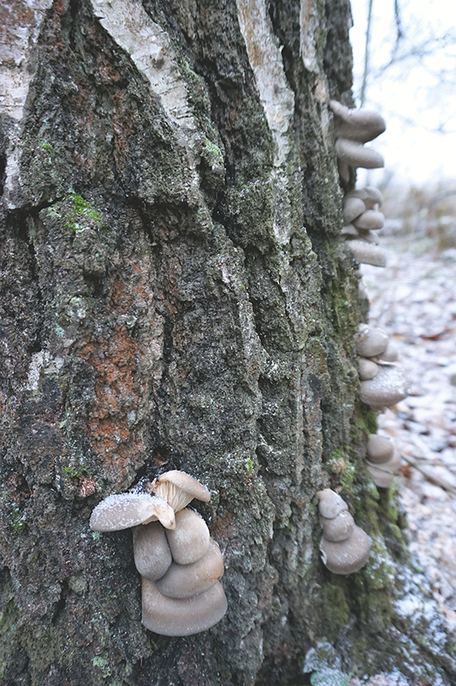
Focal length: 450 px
What is the depth value of the mushroom cap at 130,512 (millimetres)? Roughly is fine.
285 mm
Okay, the point at 166,83 versus the point at 289,246: which one's closer to the camera?
the point at 166,83
depth of the mushroom cluster at 169,554
Use millimetres. Roughly is fine.
313 mm
camera to the point at 59,213 distance pls
Use millimetres. Roughly is fine.
292 mm
Guess how far the point at 133,282 is from the lens. Use millimetres. Roughly is fine.
325 mm
Find the real distance, not the image one, between the mushroom cap at 130,512 and the mushroom cluster at 169,554. Use millimetres. Roughly is fine.
54 mm
Any idea how far the point at 289,246 is from the point at 133,282 (millimetres)? Roughly is fine.
127 mm
